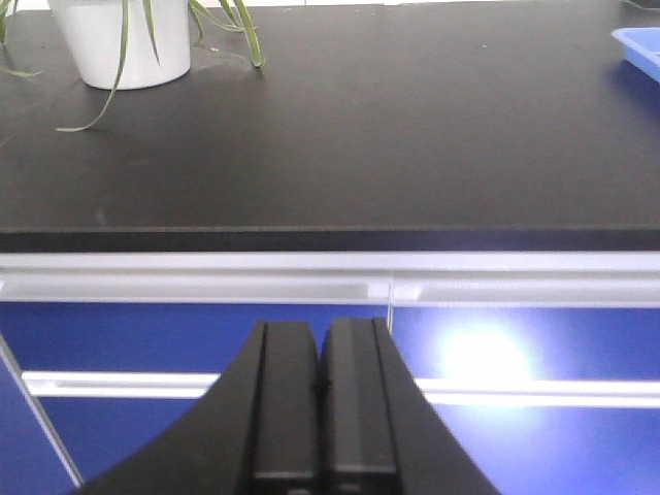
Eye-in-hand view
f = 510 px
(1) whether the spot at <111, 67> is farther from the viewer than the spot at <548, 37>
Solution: No
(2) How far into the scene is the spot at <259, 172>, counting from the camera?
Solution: ~451 millimetres
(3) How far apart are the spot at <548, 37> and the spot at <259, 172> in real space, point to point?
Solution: ~536 millimetres
